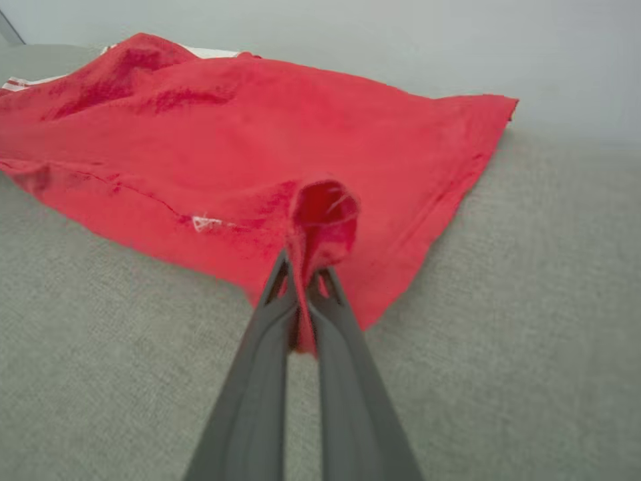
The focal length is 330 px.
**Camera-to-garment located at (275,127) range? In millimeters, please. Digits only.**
264

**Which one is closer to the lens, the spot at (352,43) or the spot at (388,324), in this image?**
spot at (388,324)

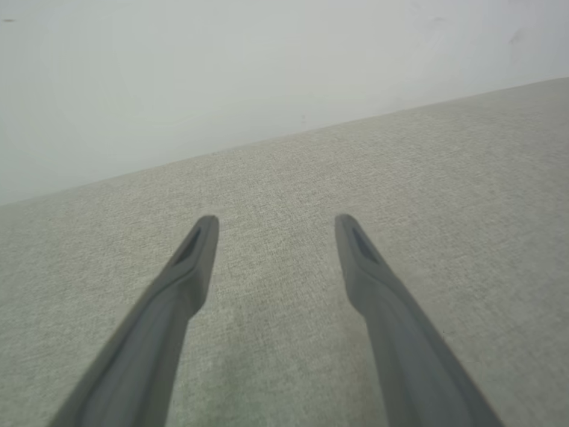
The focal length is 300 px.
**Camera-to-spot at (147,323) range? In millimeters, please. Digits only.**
70

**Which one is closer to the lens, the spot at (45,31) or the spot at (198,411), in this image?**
spot at (198,411)

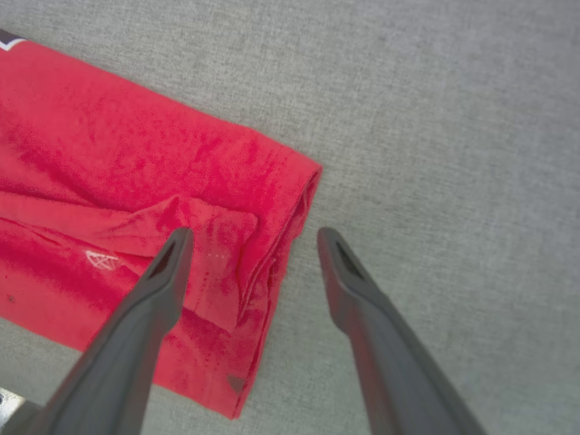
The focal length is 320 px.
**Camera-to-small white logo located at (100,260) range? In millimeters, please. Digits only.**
137

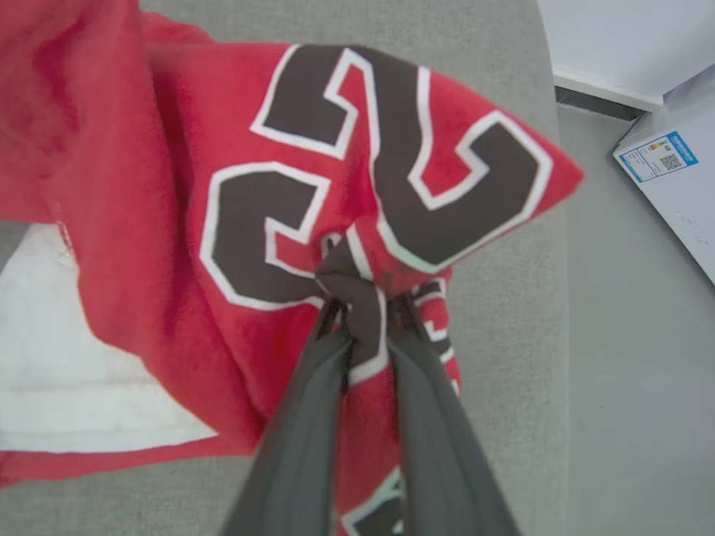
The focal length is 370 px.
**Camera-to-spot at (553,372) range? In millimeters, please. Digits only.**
194

